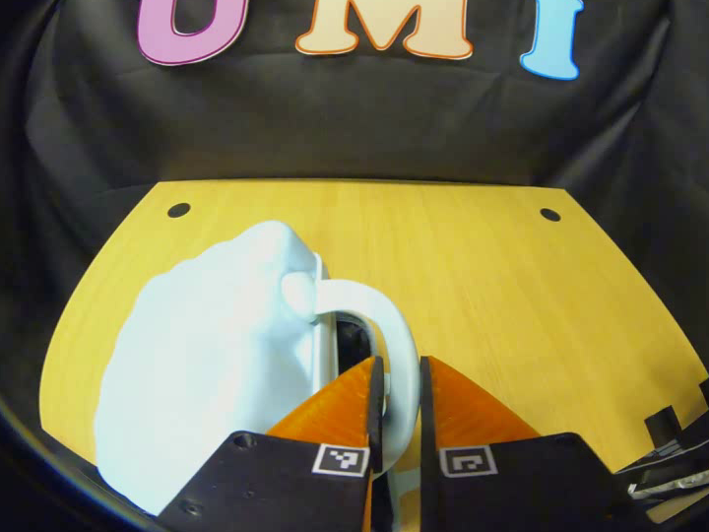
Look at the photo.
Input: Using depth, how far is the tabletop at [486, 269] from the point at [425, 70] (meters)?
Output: roughly 0.443m
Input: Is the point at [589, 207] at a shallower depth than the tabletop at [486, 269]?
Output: no
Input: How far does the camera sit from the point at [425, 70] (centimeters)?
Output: roughly 48.1cm
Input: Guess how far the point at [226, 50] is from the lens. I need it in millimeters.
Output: roughly 431mm
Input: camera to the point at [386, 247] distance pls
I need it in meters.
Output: roughly 0.533m
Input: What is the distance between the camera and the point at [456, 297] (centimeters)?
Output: roughly 45.4cm
